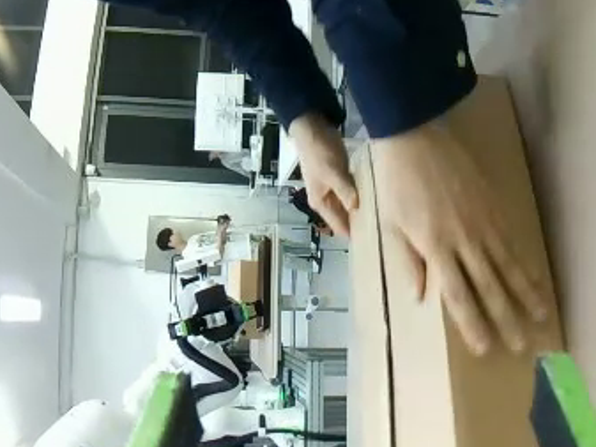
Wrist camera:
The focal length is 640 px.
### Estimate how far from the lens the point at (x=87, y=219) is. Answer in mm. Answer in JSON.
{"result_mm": 5281}

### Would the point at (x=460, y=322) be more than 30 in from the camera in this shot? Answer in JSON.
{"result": false}

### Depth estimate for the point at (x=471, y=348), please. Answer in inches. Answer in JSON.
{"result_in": 17.9}

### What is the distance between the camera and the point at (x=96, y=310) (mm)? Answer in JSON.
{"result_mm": 5134}

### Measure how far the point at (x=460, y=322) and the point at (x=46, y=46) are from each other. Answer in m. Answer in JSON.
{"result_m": 5.130}

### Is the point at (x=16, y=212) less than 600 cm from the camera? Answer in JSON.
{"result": true}

